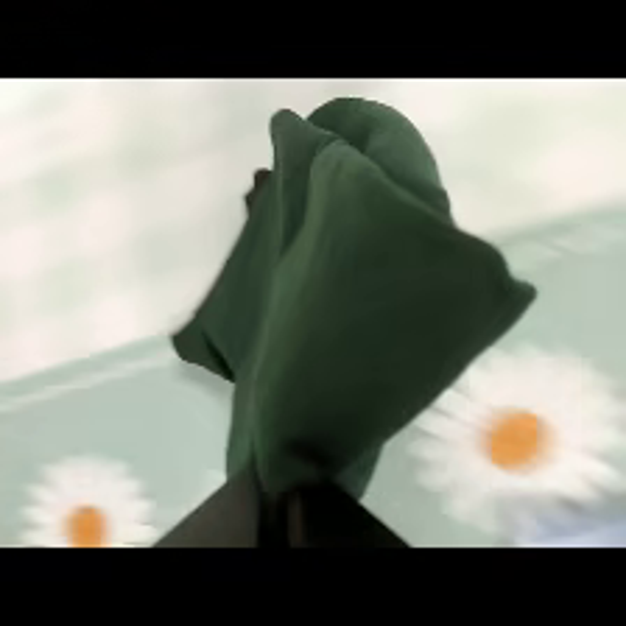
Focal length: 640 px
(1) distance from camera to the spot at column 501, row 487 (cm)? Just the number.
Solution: 39.5
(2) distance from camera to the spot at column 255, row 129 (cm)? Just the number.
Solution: 43.8
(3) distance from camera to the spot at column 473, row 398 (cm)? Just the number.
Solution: 39.8
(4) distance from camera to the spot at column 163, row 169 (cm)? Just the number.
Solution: 46.3
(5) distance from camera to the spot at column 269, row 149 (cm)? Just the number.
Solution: 43.5
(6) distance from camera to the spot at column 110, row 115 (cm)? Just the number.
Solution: 48.0
